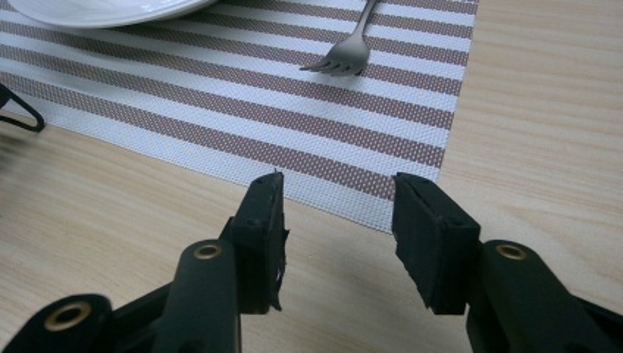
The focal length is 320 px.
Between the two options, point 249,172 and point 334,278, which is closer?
point 334,278

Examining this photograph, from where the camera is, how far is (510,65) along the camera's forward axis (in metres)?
0.17

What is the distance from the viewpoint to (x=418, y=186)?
0.08 m

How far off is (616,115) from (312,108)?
0.14m

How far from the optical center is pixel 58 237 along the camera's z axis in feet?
0.50

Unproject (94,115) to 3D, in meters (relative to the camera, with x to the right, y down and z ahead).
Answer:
(-0.129, -0.036, 0.189)

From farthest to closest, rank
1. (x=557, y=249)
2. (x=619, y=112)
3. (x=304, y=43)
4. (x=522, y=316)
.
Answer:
(x=304, y=43)
(x=619, y=112)
(x=557, y=249)
(x=522, y=316)

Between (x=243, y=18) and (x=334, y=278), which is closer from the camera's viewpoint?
(x=334, y=278)

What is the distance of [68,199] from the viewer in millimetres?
162

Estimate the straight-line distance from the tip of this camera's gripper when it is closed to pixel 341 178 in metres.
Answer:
0.04

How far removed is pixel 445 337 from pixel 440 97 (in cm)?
11.3

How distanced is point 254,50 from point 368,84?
7.7 centimetres

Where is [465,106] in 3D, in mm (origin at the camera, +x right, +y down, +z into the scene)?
(78, -35, 162)

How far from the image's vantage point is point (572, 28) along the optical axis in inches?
7.07

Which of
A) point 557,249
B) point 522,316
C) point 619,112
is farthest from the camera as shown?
point 619,112

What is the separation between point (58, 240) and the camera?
0.15m

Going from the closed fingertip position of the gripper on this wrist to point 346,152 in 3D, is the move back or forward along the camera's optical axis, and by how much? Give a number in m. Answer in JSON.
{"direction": "forward", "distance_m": 0.044}

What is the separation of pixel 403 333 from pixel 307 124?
0.10 m

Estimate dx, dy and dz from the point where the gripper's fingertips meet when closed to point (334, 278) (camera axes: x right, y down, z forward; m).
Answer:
(0.001, 0.035, 0.016)

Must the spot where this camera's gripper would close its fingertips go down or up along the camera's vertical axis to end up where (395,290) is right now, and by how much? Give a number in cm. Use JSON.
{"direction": "down", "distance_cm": 3.8}

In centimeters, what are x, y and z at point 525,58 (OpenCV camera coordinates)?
(11.7, -6.5, 17.3)

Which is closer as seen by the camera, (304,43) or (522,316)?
(522,316)

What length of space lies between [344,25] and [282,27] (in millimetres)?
40

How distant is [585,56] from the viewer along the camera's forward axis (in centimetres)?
16.9

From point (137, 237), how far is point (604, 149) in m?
0.22

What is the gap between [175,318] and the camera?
0.05m

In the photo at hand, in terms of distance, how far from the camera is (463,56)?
17.8 centimetres
